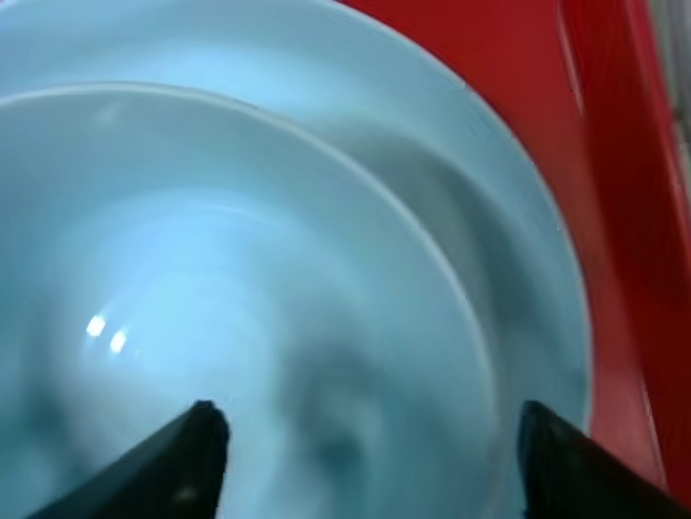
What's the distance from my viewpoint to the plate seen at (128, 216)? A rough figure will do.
approx. 12 cm
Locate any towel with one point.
not visible
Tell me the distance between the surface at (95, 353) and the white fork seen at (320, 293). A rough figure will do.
white fork not found
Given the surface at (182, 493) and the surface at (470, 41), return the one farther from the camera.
the surface at (470, 41)
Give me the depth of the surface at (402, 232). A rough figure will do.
approx. 12 cm
